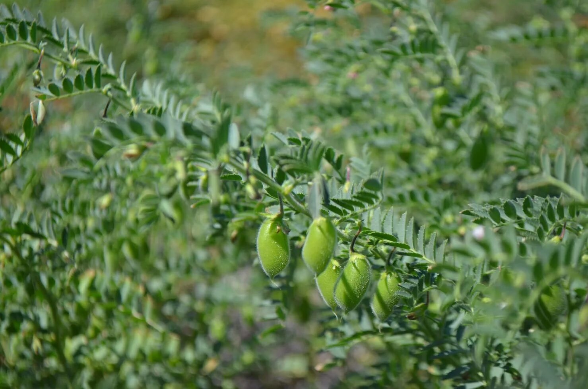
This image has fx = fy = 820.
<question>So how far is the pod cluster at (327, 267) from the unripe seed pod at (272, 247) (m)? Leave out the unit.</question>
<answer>0.025</answer>
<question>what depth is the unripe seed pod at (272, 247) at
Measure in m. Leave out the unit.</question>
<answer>0.319</answer>
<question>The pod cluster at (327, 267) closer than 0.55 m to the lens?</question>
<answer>yep</answer>
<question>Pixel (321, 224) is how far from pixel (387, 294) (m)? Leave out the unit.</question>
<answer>0.047</answer>
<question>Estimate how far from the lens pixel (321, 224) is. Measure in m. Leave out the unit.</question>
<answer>0.299</answer>
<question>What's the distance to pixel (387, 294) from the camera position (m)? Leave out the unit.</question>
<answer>0.325</answer>
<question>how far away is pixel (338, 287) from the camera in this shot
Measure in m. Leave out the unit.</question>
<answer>0.319</answer>
